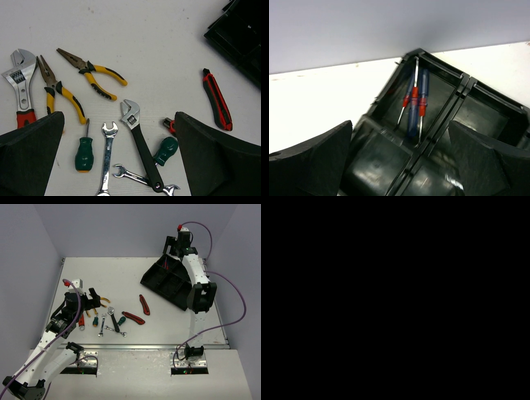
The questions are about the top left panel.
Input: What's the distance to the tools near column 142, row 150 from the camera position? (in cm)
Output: From the lens, the tools near column 142, row 150 is about 36.3 cm away.
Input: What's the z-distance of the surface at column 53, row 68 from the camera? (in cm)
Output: The z-distance from the camera to the surface at column 53, row 68 is 36.9 cm.
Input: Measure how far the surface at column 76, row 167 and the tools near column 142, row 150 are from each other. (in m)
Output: The straight-line distance between the surface at column 76, row 167 and the tools near column 142, row 150 is 0.126 m.
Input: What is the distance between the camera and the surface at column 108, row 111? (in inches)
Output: From where the picture was taken, the surface at column 108, row 111 is about 14.9 in away.
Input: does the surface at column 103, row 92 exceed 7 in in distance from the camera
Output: yes
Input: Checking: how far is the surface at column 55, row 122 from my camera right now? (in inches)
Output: The z-distance from the camera to the surface at column 55, row 122 is 5.1 in.
